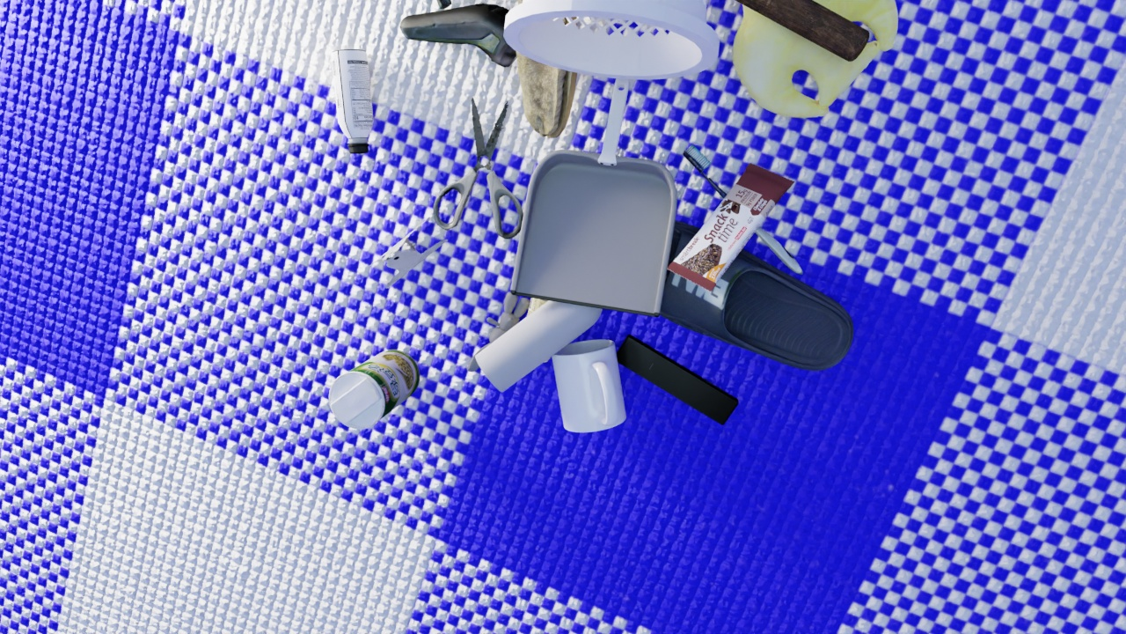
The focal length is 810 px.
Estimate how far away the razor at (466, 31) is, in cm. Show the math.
Edge pixels: (401, 20), (515, 54)
Actual size parallel to the image plane ≈ 13.2 cm
Apparent size = sqrt((515 - 401)^2 + (54 - 20)^2) = 119 px
Depth = focal length * actual size / apparent size = 810 * 13.2 / 119 = 89.8 cm
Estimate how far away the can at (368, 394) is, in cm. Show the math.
Edge pixels: (335, 418), (411, 358)
Actual size parallel to the image plane ≈ 11.6 cm
Apparent size = sqrt((411 - 335)^2 + (418 - 358)^2) = 97 px
Depth = focal length * actual size / apparent size = 810 * 11.6 / 97 = 96.9 cm
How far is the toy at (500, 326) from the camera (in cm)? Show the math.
Edge pixels: (520, 297), (472, 371)
Actual size parallel to the image plane ≈ 10.6 cm
Apparent size = sqrt((520 - 472)^2 + (371 - 297)^2) = 88 px
Depth = focal length * actual size / apparent size = 810 * 10.6 / 88 = 97.6 cm
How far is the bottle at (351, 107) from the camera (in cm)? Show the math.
Edge pixels: (349, 49), (357, 153)
Actual size parallel to the image plane ≈ 12.1 cm
Apparent size = sqrt((357 - 349)^2 + (153 - 49)^2) = 104 px
Depth = focal length * actual size / apparent size = 810 * 12.1 / 104 = 94.2 cm
